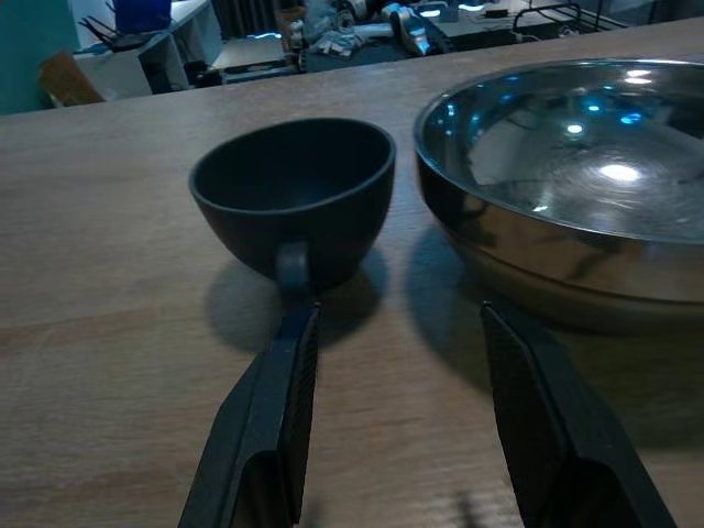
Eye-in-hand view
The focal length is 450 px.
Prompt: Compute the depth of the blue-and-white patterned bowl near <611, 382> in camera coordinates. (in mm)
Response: no blue-and-white patterned bowl in view

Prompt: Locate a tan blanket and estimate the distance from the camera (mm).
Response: tan blanket not found

Prompt: I'd like the distance from the camera to the bowl near <573, 164>. (in mm)
Response: approx. 251 mm

